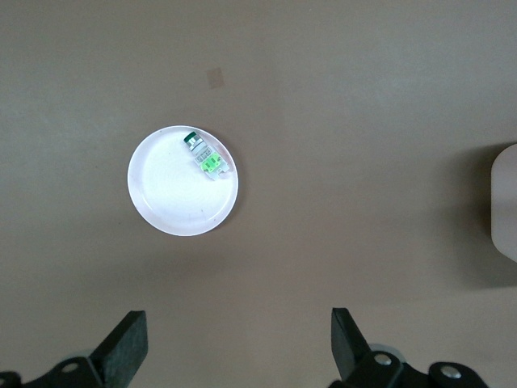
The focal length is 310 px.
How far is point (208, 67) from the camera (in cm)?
50.6
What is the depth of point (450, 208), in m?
0.540
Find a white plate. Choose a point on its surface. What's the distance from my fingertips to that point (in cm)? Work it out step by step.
Where the fingertips would meet: at (241, 315), depth ≈ 16.4 cm
White plate: at (173, 194), depth ≈ 54.2 cm
Forward = object depth − fingertip depth = 54.2 − 16.4 = 37.8 cm
Right of the fingertips ≈ -14.2 cm
Down from the fingertips ≈ -6.8 cm
Straight-line distance = √(forward² + right² + down²) = √(37.8² + (-14.2)² + (-6.8)²) = 40.9 cm
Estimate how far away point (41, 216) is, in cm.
55.5
